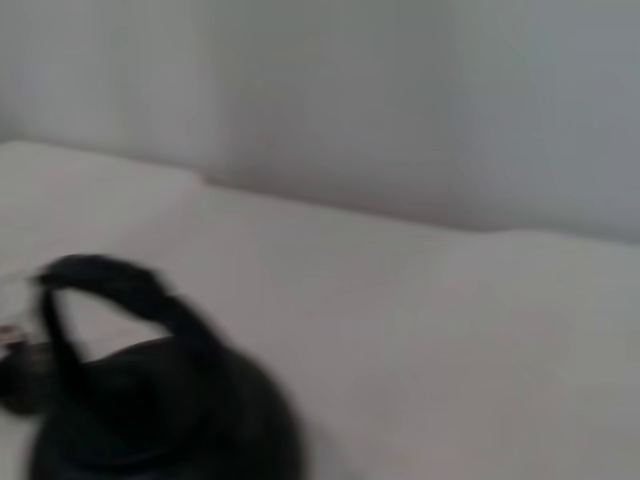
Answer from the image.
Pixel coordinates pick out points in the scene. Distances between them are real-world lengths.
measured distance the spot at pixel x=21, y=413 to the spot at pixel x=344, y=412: 0.22 m.
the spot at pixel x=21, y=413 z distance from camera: 0.41 m.
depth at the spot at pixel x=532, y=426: 0.34 m.
